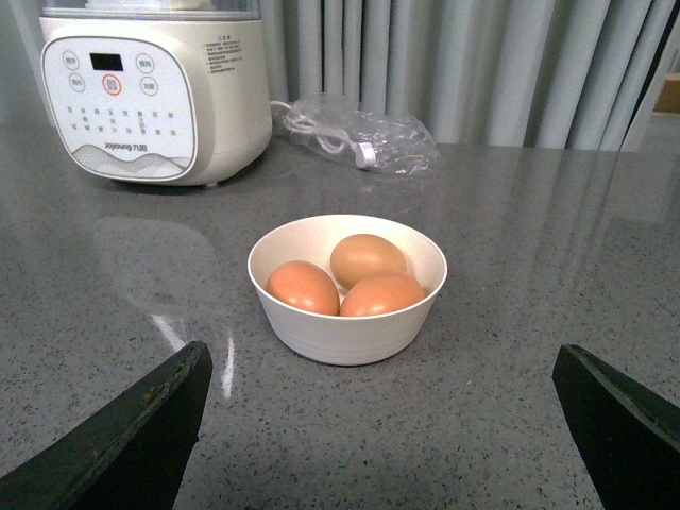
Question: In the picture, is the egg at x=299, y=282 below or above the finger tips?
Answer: above

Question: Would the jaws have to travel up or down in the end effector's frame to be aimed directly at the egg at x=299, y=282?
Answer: down

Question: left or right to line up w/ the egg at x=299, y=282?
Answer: left

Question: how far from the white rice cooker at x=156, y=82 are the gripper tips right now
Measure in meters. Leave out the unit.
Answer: 0.375

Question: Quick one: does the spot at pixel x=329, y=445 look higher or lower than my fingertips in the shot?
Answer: lower

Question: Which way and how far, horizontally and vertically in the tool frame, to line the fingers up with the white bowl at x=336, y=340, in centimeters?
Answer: 1.1 left, 7.5 down

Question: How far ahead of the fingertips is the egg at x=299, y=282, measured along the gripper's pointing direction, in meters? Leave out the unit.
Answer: 0.128

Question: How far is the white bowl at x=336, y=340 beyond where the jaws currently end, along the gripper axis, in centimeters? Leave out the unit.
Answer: 9.3

